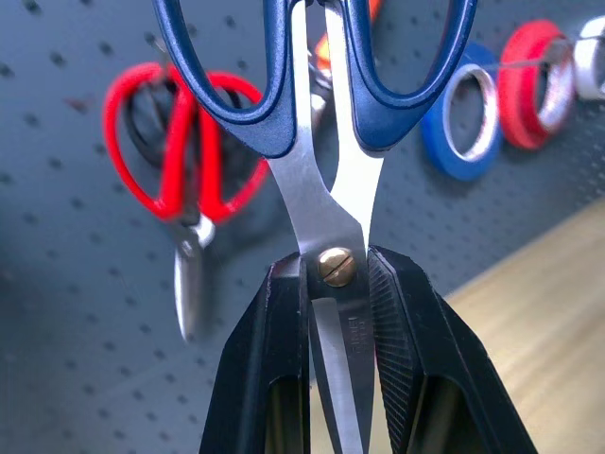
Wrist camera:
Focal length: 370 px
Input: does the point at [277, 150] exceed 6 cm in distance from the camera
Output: Yes
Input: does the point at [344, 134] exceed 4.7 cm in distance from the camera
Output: Yes
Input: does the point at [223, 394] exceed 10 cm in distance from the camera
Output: No
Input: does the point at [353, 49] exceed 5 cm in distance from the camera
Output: Yes
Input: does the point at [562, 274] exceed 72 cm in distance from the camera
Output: No
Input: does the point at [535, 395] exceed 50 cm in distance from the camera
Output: No
